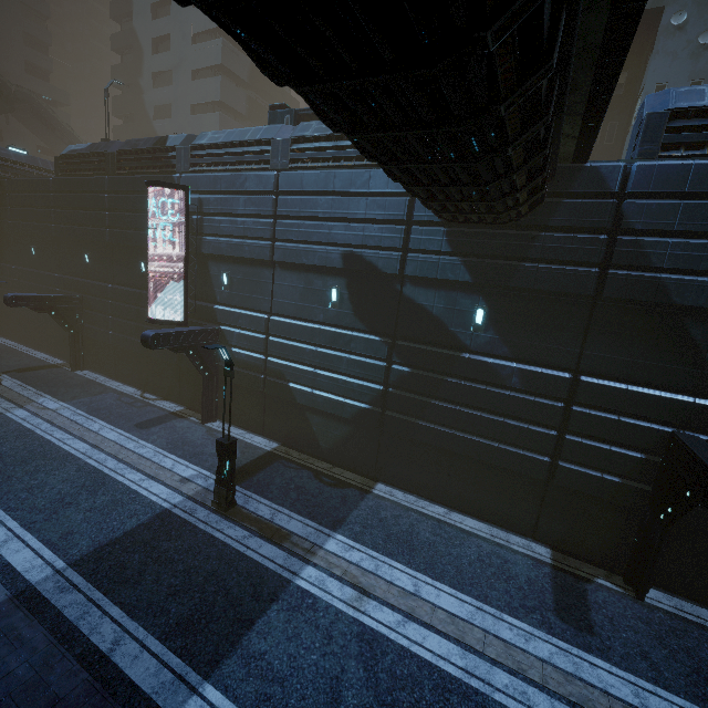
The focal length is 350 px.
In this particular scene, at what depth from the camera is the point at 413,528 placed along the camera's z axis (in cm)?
1204

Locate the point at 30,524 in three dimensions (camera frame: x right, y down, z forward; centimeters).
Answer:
(-937, 495, 1025)

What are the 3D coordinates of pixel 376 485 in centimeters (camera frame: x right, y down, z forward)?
(92, 530, 1432)

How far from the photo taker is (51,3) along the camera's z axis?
59.7m

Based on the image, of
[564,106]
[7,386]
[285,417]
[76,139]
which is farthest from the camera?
[76,139]

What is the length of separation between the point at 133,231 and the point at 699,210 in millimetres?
23477

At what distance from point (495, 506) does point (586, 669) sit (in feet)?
16.1

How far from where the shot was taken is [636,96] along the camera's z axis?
2184cm

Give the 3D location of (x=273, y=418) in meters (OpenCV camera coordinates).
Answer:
(-3.81, 3.07, 16.80)

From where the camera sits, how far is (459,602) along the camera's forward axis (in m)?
9.40

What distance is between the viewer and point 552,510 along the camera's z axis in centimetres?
1176

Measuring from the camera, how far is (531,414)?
37.6 feet

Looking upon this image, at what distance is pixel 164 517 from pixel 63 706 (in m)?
5.05

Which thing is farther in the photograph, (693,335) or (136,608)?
(693,335)

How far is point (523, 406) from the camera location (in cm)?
1153

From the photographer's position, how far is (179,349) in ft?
51.5

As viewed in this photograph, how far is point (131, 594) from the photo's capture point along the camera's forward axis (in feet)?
28.0

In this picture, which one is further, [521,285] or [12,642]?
[521,285]

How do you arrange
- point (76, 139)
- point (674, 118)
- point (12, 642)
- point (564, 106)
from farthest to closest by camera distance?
1. point (76, 139)
2. point (674, 118)
3. point (12, 642)
4. point (564, 106)

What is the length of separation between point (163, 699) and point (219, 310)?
1390 centimetres

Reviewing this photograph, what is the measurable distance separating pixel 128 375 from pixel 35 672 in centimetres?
1742

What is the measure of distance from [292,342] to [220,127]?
96.8ft

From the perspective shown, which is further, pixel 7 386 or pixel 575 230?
pixel 7 386
